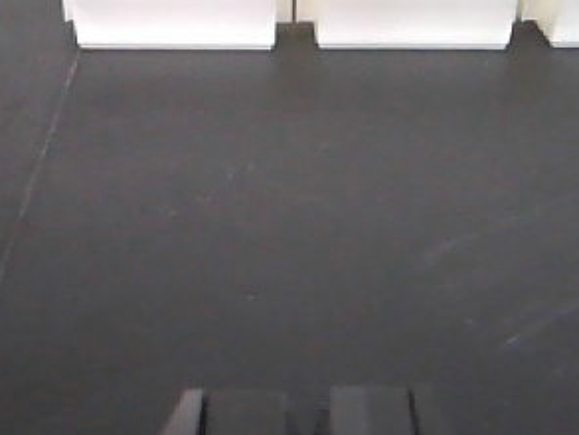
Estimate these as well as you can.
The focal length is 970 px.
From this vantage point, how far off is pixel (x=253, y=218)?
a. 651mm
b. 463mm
b

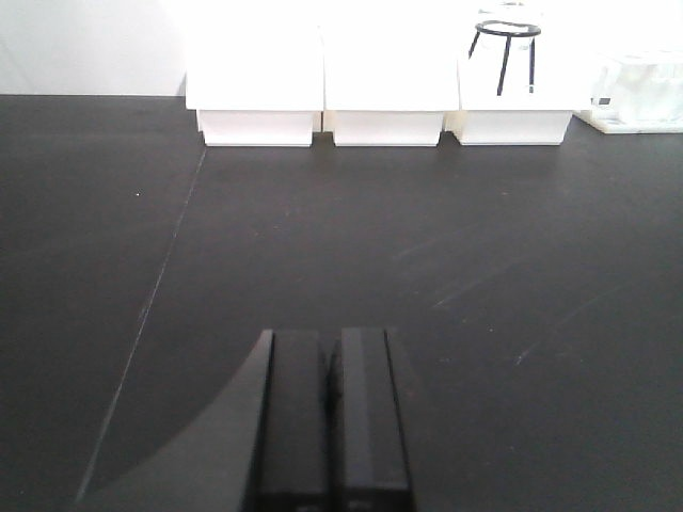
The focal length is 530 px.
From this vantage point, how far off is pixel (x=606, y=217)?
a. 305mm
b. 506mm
b

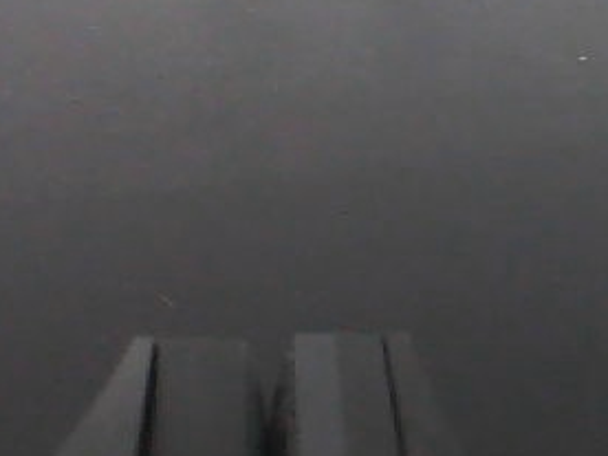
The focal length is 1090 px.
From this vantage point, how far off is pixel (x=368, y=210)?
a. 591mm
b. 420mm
b

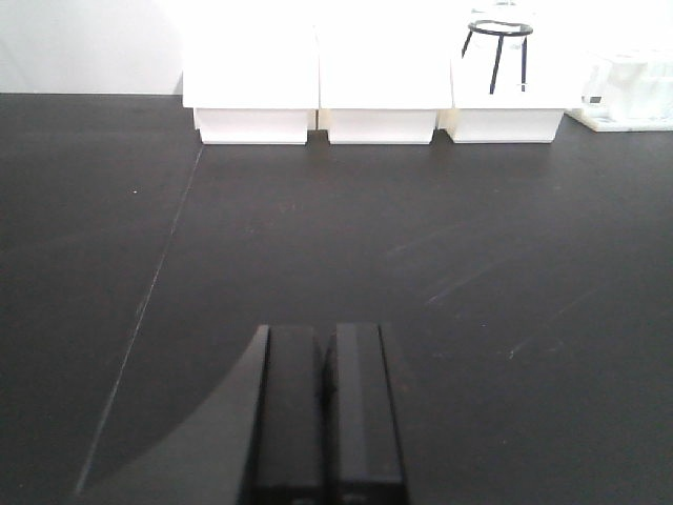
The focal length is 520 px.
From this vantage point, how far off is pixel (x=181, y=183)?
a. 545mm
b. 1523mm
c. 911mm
a

